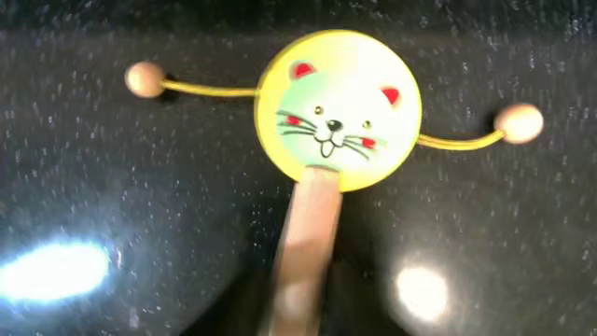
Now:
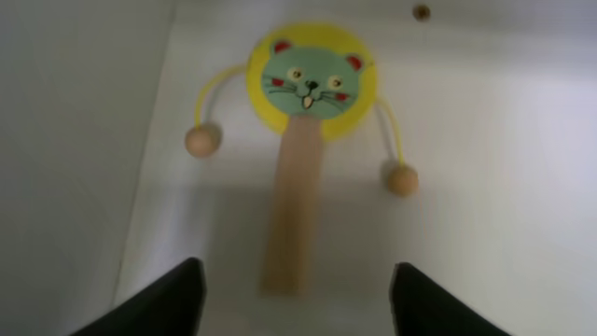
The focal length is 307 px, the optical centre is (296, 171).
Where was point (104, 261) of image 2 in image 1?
out of view
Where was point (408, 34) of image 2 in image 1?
out of view
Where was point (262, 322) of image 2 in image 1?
out of view
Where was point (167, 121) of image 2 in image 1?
out of view
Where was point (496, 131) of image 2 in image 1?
out of view
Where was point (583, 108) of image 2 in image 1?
out of view
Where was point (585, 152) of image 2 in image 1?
out of view
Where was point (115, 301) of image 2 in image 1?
out of view
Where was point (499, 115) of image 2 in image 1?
out of view
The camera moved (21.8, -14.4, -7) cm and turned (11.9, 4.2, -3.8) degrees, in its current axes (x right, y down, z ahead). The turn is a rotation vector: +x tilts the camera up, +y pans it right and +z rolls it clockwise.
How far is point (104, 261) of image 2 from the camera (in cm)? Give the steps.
Same point in image 1: out of view, so can't triangulate
Depth by eye ≈ 9.8 cm
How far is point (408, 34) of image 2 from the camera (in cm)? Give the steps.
Same point in image 1: out of view, so can't triangulate
Depth by eye ≈ 13.4 cm
